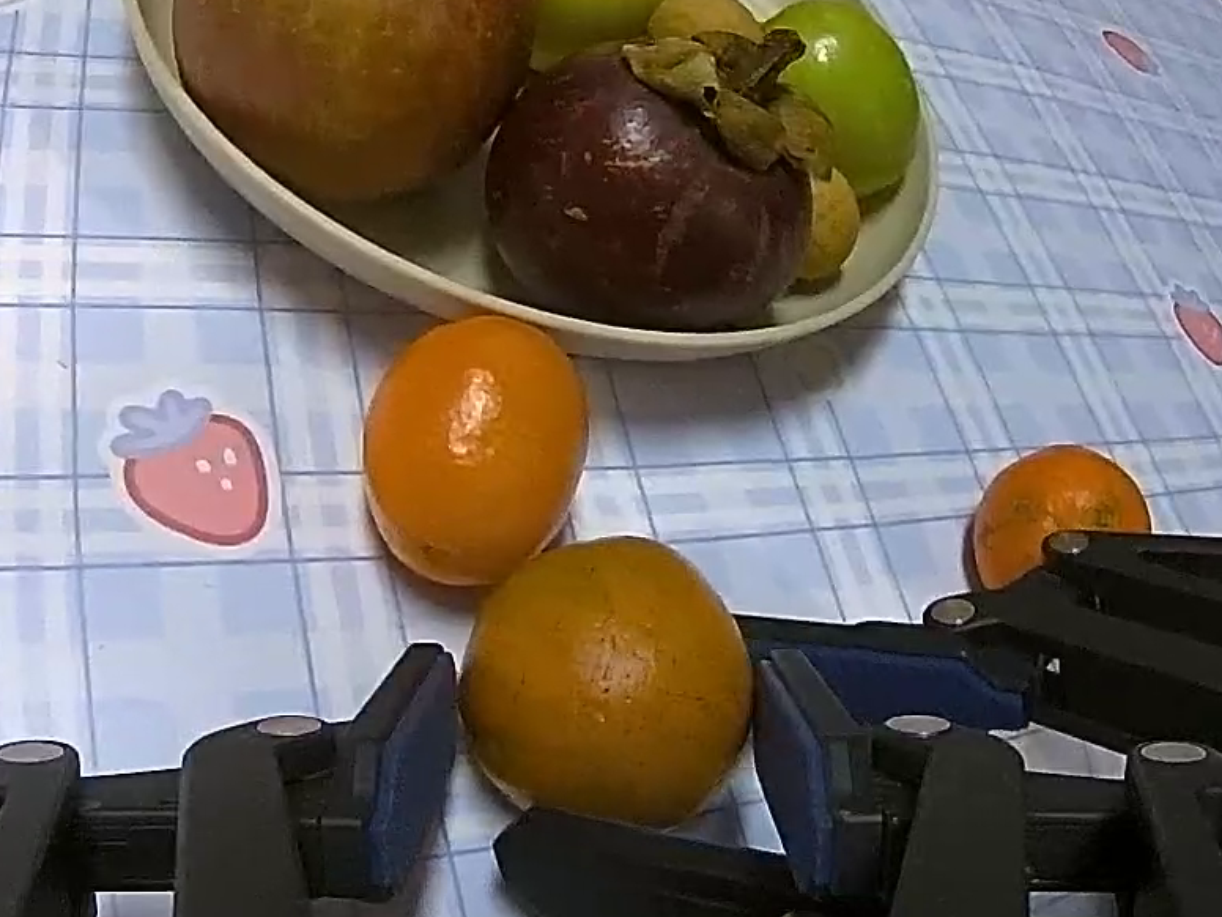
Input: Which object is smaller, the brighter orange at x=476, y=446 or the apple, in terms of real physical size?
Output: The brighter orange
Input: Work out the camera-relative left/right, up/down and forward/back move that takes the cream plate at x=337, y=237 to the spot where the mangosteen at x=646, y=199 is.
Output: 0.049 meters right; 0.006 meters up; 0.003 meters forward
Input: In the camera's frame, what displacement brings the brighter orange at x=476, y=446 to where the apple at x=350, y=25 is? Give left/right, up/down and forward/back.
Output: 0.021 meters left; 0.065 meters up; 0.006 meters forward
